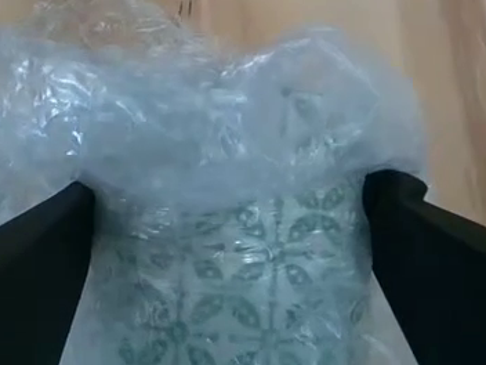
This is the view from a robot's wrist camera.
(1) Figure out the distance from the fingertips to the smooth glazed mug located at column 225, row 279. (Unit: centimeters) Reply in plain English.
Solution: 1.8 cm, roughly.
